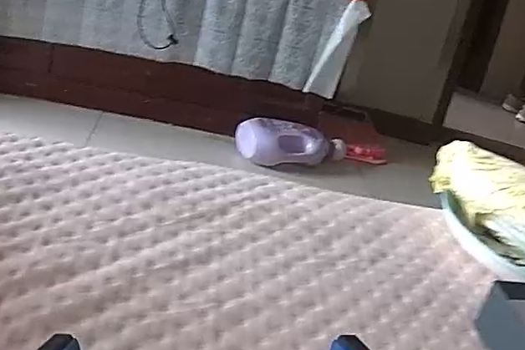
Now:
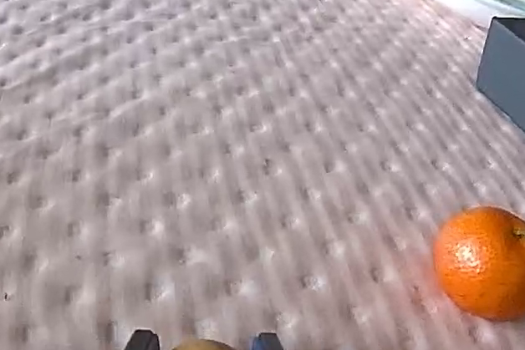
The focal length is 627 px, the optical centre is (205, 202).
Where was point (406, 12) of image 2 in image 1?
[439, 255]
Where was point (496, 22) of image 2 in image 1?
[497, 284]
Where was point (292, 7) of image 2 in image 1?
[357, 239]
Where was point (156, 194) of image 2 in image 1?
out of view
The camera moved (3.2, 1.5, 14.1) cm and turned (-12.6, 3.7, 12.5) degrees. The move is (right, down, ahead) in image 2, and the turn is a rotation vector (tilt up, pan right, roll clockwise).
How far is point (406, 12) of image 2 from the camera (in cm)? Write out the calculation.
Match in image 1: (439, 255)
Lens distortion: too large to triangulate
Estimated depth ≈ 39.1 cm
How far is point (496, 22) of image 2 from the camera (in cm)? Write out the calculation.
Match in image 1: (497, 284)
Lens distortion: too large to triangulate
Estimated depth ≈ 28.8 cm
